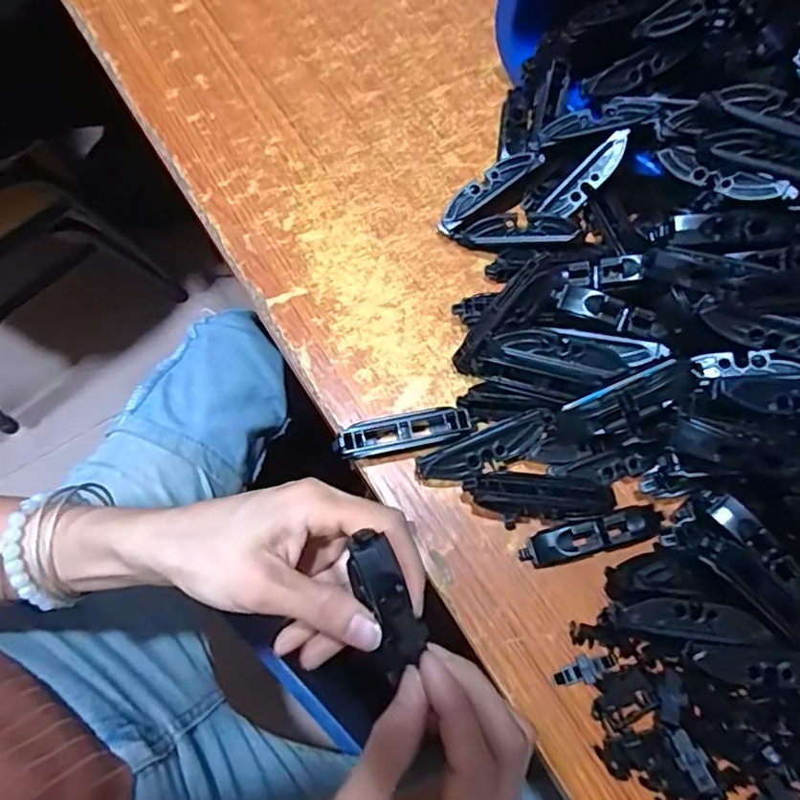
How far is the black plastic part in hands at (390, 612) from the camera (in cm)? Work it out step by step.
Edges: (358, 531), (411, 665)
Real span ≈ 5.8 cm
Span in the image = √((411 - 358)² + (665 - 531)²) = 144 px
Focal length ≈ 570 px
Distance = focal length × real span / span in the image = 570 × 5.8 / 144 = 23.0 cm
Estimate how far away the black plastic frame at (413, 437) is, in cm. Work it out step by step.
Edges: (335, 446), (472, 420)
Real span ≈ 8.1 cm
Span in the image = √((472 - 335)² + (446 - 420)²) = 139 px
Distance = focal length × real span / span in the image = 570 × 8.1 / 139 = 33.2 cm
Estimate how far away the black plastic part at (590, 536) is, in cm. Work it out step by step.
Edges: (518, 556), (663, 516)
Real span ≈ 8.3 cm
Span in the image = √((663 - 518)² + (556 - 516)²) = 150 px
Distance = focal length × real span / span in the image = 570 × 8.3 / 150 = 31.5 cm
